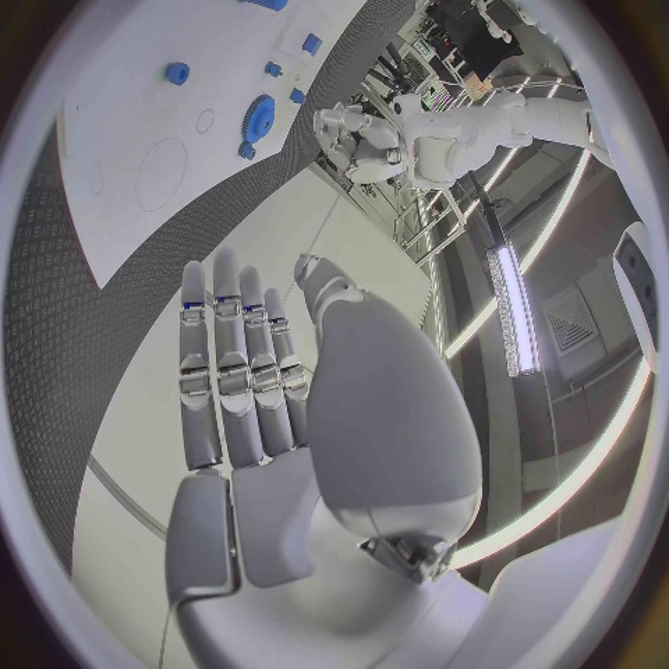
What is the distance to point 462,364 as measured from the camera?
6.167 ft

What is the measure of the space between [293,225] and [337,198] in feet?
1.054

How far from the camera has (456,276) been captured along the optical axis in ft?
7.234

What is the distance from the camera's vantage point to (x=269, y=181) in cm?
39.7

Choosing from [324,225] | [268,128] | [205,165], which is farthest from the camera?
[324,225]

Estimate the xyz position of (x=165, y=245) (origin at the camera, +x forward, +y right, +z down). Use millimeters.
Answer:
(174, -204, -89)

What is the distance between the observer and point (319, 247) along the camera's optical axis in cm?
101.5

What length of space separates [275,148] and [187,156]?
0.230 m

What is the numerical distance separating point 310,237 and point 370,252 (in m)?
0.394

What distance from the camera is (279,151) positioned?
0.323 m

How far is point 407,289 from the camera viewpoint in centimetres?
123.5

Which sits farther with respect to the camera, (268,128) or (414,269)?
(414,269)

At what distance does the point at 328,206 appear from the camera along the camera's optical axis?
39.39 inches

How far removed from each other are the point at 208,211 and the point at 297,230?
780 mm

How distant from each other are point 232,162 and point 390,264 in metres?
1.129

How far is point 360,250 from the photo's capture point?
1113 millimetres

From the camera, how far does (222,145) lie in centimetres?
16.7

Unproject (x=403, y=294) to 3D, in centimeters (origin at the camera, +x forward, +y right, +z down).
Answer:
(123.1, 52.8, -21.8)

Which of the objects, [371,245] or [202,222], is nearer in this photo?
[202,222]

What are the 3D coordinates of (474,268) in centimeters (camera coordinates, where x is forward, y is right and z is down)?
(194.8, 191.7, -68.6)

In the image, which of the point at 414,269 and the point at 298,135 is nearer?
the point at 298,135

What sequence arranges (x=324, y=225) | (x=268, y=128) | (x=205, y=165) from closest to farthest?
(x=205, y=165) < (x=268, y=128) < (x=324, y=225)

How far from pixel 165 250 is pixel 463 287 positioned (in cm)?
279.2
